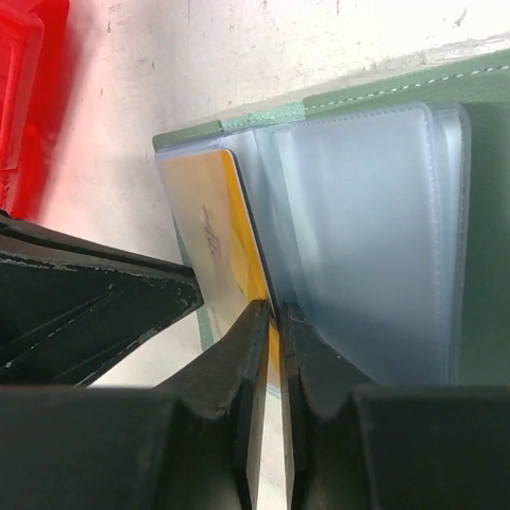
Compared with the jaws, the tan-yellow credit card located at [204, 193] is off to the left.
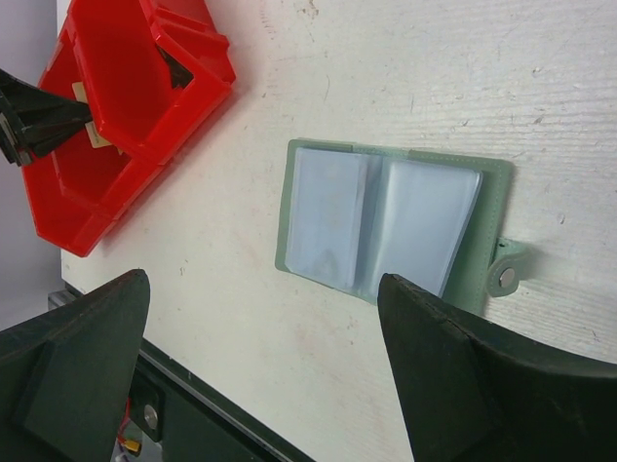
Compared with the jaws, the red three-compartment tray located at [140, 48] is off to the left.
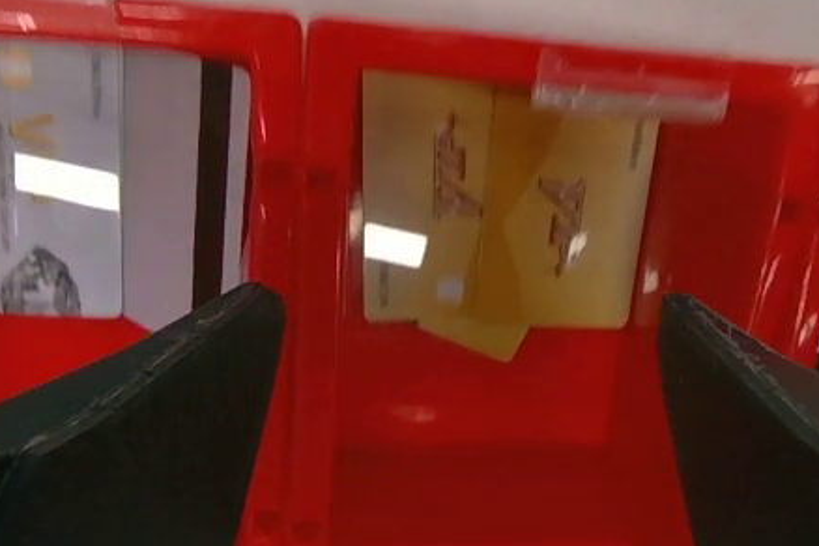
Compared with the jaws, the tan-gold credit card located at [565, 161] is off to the right.
